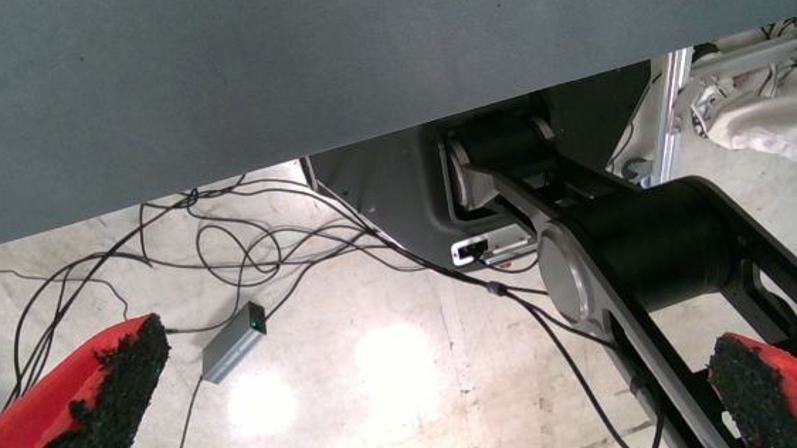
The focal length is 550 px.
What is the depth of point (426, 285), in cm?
145.6
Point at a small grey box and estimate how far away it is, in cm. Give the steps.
Position in the image: (234, 340)
Edges: (201, 377), (264, 309)
Apparent size = √((264 − 201)² + (377 − 309)²) = 93 px
Real size ≈ 23.9 cm
Distance = focal length × real size / apparent size = 550 × 23.9 / 93 = 141.3 cm
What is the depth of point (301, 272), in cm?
132.6
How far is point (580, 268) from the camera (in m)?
0.508
